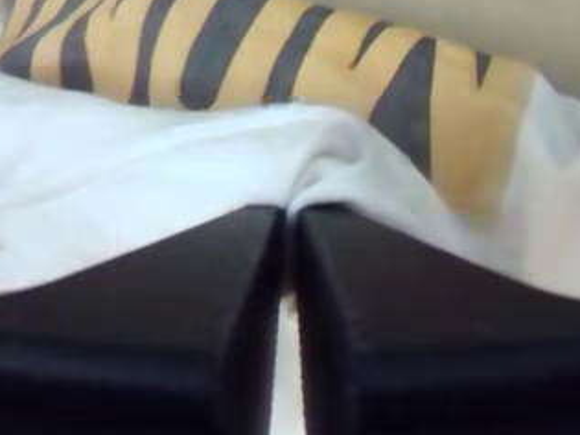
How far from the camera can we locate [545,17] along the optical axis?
22.4 centimetres

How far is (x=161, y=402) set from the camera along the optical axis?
4.5 cm

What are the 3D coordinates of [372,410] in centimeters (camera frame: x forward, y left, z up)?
(4.6, -0.6, -1.5)

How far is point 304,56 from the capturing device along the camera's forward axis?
0.208 metres

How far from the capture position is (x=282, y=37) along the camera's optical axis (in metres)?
0.208

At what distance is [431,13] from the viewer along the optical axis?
0.237m

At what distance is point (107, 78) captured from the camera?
0.224m

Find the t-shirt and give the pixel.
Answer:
(144, 179)

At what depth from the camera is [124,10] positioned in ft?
0.731

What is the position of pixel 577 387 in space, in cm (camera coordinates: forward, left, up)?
(4.6, -2.2, -1.5)

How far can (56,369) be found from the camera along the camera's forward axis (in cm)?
4.4
